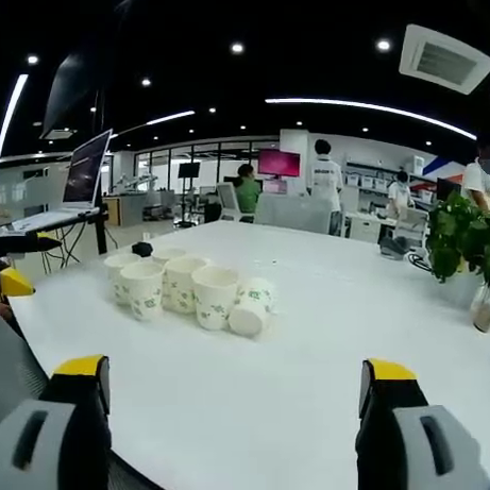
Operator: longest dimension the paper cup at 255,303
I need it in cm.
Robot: 9.5 cm.
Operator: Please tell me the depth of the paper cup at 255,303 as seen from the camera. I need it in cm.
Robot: 32.6 cm.
